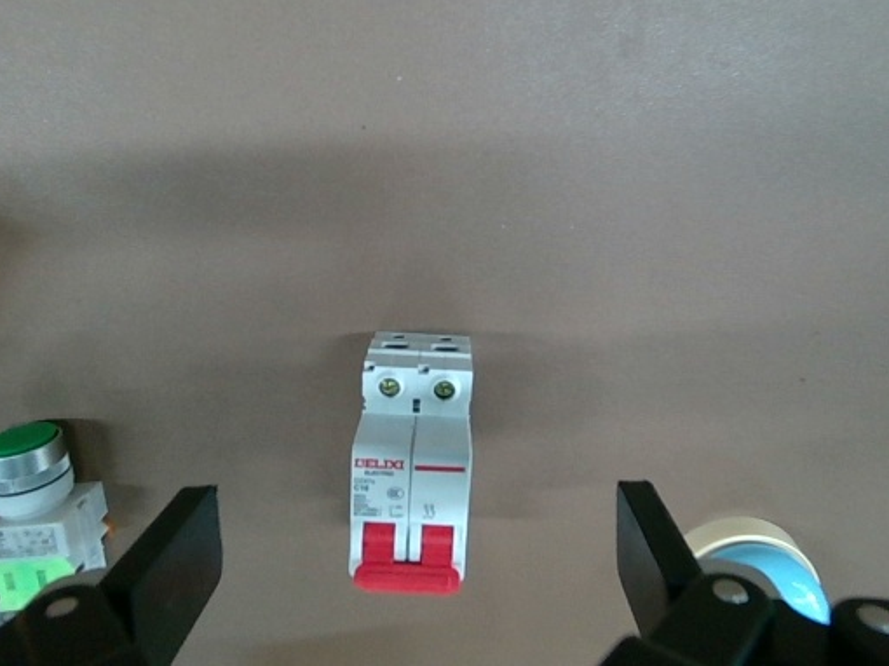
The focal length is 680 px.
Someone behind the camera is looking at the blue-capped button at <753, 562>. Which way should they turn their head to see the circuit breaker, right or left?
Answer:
left
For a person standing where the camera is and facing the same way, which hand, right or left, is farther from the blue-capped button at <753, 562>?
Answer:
left
